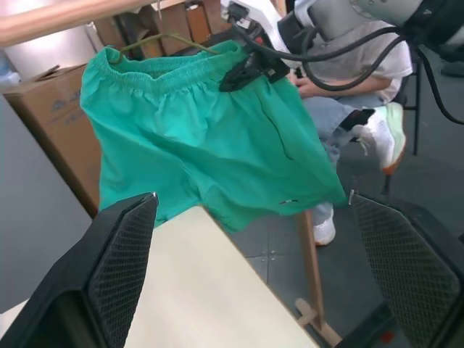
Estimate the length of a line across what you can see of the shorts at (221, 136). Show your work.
True size ~ 31.3 cm
Edges: (99, 142), (316, 132)
Size in pixels = sqrt((316 - 99)**2 + (142 - 132)**2) = 217 px
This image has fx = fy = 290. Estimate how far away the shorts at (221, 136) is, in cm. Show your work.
Distance from the camera = focal length * true size / size in pixels = 290 * 31.3 / 217 = 41.8 cm
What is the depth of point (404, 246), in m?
0.075
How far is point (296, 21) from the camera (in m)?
0.318
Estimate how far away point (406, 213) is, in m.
0.076
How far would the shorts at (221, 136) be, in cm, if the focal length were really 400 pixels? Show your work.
Distance from the camera = focal length * true size / size in pixels = 400 * 31.3 / 217 = 57.7 cm
